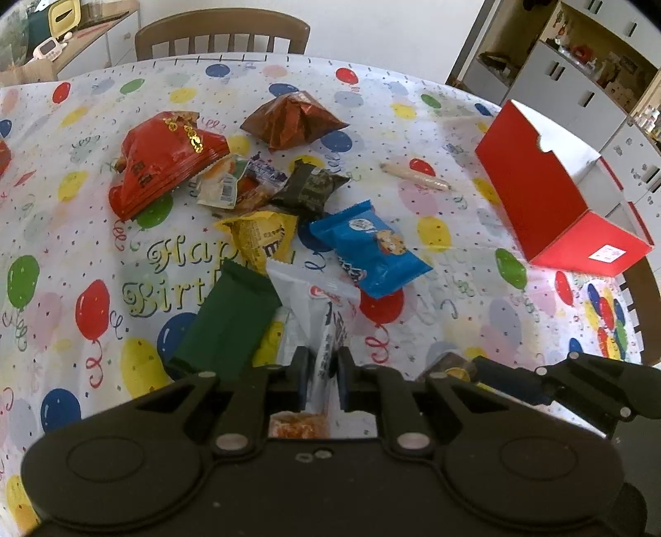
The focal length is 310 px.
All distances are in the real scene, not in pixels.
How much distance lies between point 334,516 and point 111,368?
19.7 centimetres

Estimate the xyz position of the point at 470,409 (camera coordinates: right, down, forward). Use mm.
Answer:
(43, 38, 78)

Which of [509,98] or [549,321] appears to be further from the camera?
[509,98]

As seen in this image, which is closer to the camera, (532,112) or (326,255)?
(326,255)

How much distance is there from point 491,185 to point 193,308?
388 millimetres

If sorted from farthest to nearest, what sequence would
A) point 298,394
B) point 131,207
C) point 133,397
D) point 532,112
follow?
point 532,112 > point 131,207 > point 133,397 > point 298,394

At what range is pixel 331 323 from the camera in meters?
0.154

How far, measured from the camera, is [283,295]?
170 mm

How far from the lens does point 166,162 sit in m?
0.216

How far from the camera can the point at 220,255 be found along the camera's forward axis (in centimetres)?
23.1

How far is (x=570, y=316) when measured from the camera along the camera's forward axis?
28.4cm

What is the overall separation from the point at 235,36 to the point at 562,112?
7.050 ft

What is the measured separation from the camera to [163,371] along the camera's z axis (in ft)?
0.587

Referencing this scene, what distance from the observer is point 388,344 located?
0.739 feet

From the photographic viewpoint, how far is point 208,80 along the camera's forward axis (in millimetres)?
357

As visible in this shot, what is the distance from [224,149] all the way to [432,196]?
0.221 m

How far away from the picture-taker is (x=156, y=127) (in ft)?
0.683

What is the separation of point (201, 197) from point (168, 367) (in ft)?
0.431

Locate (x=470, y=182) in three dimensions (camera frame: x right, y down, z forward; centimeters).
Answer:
(18.8, -12.7, 35.2)

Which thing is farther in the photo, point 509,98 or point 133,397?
point 509,98

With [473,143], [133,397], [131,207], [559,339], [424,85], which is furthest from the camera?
[424,85]

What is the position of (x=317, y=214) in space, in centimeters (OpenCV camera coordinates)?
(-0.6, -5.5, 24.9)

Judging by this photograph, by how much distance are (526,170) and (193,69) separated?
501mm
